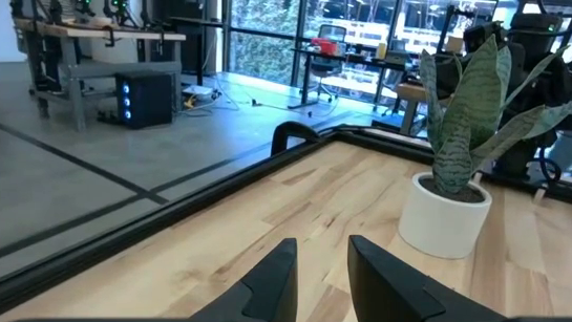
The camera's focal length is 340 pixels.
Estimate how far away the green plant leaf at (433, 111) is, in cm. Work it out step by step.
Real size ~ 11.6 cm
Opposite edges: (426, 51), (438, 149)
Apparent size = sqrt((438 - 426)**2 + (149 - 51)**2) = 99 px
Depth = focal length * real size / apparent size = 340 * 11.6 / 99 = 39.8 cm
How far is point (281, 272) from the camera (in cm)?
7.9
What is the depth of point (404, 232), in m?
0.436
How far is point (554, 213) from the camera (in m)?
0.567
